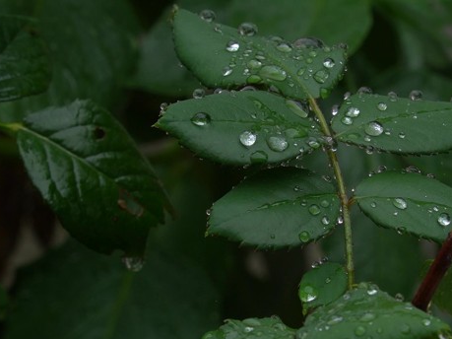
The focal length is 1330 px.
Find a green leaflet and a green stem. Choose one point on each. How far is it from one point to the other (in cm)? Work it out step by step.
Green leaflet: pixel (254, 57), depth ≈ 27.5 cm
Green stem: pixel (341, 195), depth ≈ 26.2 cm
Gap in the image plane ≈ 3.3 cm
Depth gap = 27.5 - 26.2 = 1.3 cm
Straight-line distance = √(gap in the image plane² + depth gap²) = √(3.3² + 1.3²) = 3.5 cm
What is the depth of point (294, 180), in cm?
25.9
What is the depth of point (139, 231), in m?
0.288
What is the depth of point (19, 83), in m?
0.288
